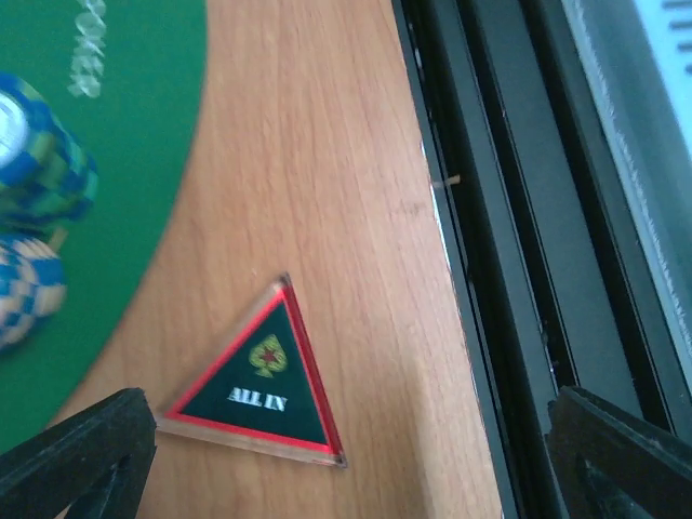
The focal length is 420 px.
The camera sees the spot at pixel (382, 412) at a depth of 14.8 centimetres.
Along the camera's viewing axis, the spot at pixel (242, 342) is 14.9 centimetres out.
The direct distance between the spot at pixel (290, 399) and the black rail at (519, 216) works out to 11.1 centimetres.
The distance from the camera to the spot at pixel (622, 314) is 15.7 centimetres.
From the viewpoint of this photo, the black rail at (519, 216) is 16.5 centimetres away.
